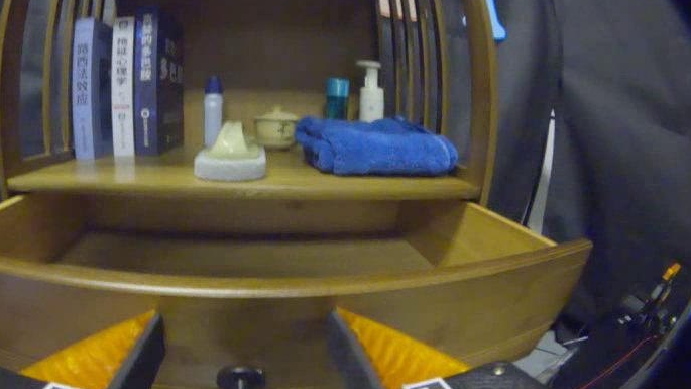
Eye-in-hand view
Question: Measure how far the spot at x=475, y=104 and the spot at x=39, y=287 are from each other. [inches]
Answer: 16.7 inches

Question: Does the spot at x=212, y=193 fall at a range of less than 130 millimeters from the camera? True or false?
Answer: false

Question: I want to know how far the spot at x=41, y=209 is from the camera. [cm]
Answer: 25.4 centimeters

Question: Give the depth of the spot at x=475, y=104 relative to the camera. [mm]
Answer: 352 millimeters

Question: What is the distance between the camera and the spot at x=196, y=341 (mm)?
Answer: 130 millimeters

